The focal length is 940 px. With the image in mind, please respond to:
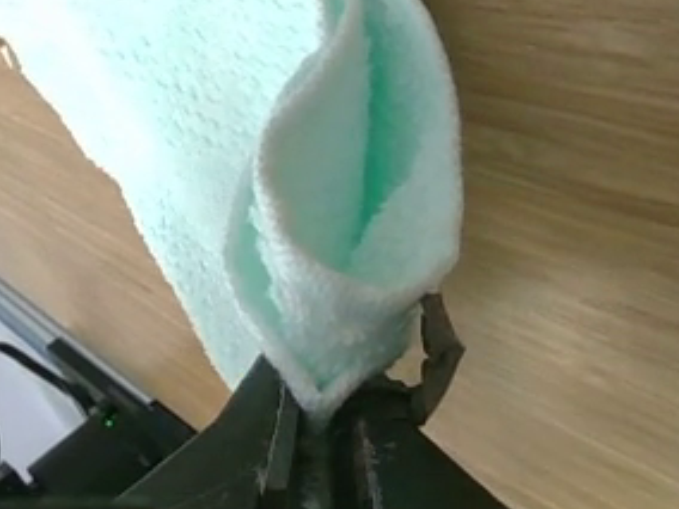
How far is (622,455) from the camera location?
19.0cm

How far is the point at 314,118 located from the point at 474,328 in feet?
0.254

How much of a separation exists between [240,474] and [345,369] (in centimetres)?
3.5

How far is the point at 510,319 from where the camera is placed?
0.190 m

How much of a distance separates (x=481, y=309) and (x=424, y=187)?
5.9 centimetres

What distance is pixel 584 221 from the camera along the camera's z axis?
0.506 ft

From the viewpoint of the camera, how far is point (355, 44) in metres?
0.147

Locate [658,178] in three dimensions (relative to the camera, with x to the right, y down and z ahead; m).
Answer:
(0.046, -0.011, 0.136)

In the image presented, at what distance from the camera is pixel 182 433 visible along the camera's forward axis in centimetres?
50.3

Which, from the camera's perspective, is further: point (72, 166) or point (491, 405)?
point (72, 166)

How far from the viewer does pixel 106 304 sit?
1.500 ft

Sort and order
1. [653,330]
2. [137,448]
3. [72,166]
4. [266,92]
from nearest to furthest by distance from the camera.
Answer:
[653,330] → [266,92] → [72,166] → [137,448]

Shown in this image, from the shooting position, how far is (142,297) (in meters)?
0.396

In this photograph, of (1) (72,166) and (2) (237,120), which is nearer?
(2) (237,120)

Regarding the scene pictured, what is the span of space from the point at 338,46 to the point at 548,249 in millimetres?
53

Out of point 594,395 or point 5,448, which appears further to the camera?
point 5,448

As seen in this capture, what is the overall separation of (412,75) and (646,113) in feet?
0.121

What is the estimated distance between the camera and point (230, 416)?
10.6 centimetres

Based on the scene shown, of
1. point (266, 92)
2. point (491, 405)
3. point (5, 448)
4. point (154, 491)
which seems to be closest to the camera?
point (154, 491)

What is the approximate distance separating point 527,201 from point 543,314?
0.028 meters

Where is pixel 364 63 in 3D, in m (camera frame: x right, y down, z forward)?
(0.004, -0.030, 0.149)

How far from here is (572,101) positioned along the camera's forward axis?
13.9 centimetres

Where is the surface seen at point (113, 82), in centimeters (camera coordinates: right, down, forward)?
(-5.5, -4.2, 22.7)
